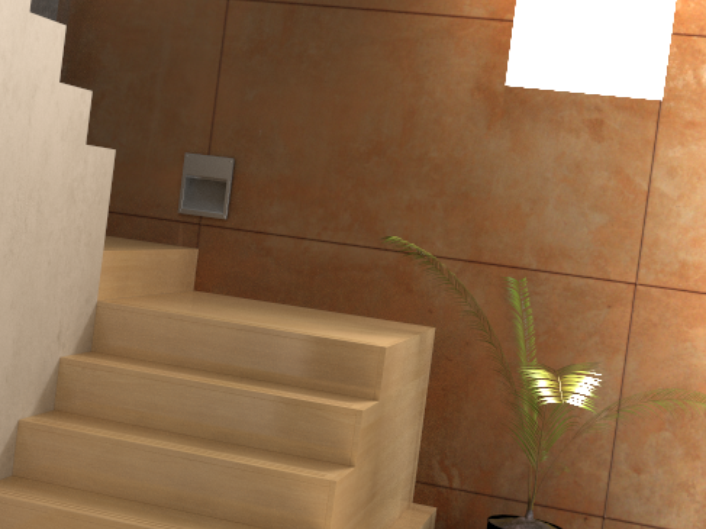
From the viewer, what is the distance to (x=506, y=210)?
518 cm

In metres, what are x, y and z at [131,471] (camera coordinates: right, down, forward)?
(-0.69, 0.64, 3.95)

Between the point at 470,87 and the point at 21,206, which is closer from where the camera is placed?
the point at 21,206

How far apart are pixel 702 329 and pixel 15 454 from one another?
2.62 m

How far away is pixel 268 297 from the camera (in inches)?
213

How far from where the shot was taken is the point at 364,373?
4297 mm

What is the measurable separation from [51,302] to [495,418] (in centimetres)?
194

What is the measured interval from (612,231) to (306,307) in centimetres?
127

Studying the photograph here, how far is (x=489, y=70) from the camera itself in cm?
519

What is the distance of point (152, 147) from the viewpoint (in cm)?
551

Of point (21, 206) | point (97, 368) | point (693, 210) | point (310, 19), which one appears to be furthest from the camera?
point (310, 19)

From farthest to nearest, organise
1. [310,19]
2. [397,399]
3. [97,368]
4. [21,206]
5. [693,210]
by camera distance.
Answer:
[310,19] → [693,210] → [397,399] → [97,368] → [21,206]

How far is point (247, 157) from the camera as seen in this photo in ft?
17.8

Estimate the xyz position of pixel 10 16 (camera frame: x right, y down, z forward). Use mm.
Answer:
(-986, -715, 3629)

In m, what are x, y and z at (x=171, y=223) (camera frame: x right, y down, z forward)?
(-0.78, -0.17, 5.50)

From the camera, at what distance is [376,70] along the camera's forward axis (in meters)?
5.29

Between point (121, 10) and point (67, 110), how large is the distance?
159 centimetres

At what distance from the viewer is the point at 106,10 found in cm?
555

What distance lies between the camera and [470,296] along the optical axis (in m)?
5.22

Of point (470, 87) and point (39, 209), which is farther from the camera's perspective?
point (470, 87)

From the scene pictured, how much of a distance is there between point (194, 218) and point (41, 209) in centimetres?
152

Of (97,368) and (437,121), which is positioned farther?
(437,121)

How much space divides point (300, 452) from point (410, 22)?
200 centimetres
